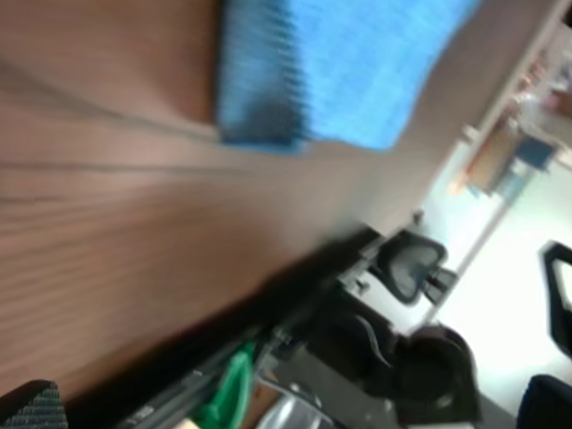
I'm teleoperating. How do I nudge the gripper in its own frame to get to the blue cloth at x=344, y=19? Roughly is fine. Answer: Estimate: 3 centimeters right, 6 centimeters up and 16 centimeters forward.
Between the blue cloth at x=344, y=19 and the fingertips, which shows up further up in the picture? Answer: The blue cloth at x=344, y=19 is further up in the picture.
